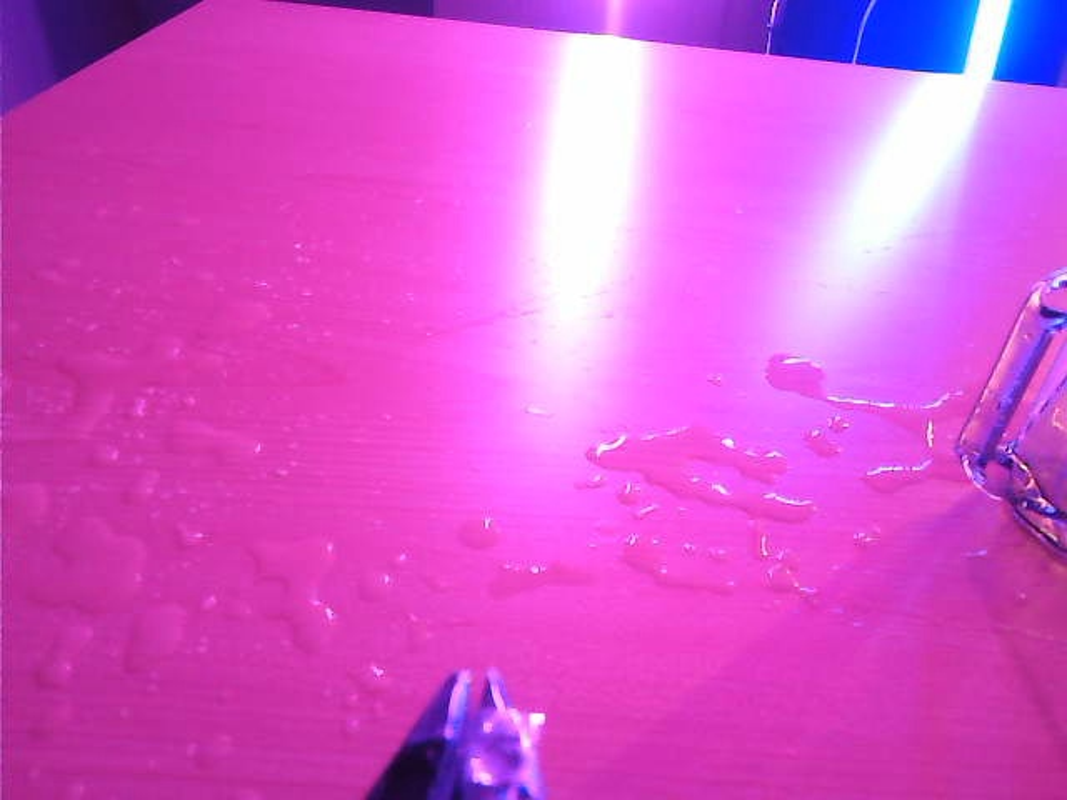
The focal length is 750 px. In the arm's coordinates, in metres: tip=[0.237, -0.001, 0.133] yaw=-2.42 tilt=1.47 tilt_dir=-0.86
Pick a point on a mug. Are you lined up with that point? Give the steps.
Mug: pixel (1012, 437)
Spot straight below the gripper: below the image
Offset right in the image ≈ 0.183 m
Offset up in the image ≈ 0.167 m
Image right, in the arm's axes = (cos(yaw), sin(yaw)) = (cos(-2.42), sin(-2.42)) = (-0.751, -0.661)
Image up, in the arm's axes = (-sin(yaw), cos(yaw)) = (0.661, -0.751)
Move = offset right × image right + offset up × image up = 0.183 × (-0.751, -0.661) + 0.167 × (0.661, -0.751) = (-0.027, -0.246) m
New position = tip + move = (0.237, -0.001) + (-0.027, -0.246) = (0.210, -0.247) m
Length of the move = √((-0.027)² + (-0.246)²) = 0.247 m
Lined up (within 0.02 m)? 0.247 ≥ 0.02, so no
